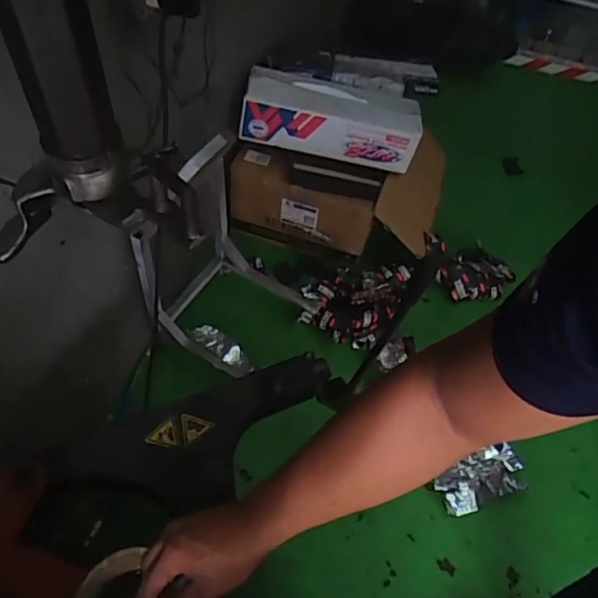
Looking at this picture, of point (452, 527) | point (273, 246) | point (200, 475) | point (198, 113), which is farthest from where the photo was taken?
point (273, 246)

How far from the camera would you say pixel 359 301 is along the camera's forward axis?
1.503 meters

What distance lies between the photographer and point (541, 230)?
1.933 m

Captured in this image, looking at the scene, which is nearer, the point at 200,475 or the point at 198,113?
the point at 200,475

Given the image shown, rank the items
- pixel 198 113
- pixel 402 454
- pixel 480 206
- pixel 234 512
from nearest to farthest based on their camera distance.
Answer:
pixel 402 454, pixel 234 512, pixel 198 113, pixel 480 206

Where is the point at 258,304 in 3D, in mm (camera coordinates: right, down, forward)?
(-109, 14, 1500)

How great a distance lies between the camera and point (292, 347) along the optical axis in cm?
145.1

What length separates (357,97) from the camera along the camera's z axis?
142.2cm

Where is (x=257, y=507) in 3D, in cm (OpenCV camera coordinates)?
(-4.0, 20.1, 53.3)

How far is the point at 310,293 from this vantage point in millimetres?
1543

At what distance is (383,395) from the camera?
0.476 metres

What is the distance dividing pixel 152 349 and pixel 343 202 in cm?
62.0

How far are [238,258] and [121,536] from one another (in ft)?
2.399

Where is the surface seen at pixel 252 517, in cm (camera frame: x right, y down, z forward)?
(-4.5, 20.9, 52.9)

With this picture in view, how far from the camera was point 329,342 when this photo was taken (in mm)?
1455

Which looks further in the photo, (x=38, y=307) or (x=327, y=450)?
(x=38, y=307)

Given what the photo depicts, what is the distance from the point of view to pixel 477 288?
5.176 ft

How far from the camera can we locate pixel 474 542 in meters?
1.225

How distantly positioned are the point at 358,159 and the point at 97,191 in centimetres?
115.7

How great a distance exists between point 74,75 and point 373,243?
1.215 m

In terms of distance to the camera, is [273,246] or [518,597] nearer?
[518,597]

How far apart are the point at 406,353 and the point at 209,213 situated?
609 millimetres

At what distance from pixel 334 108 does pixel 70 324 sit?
80.5 centimetres
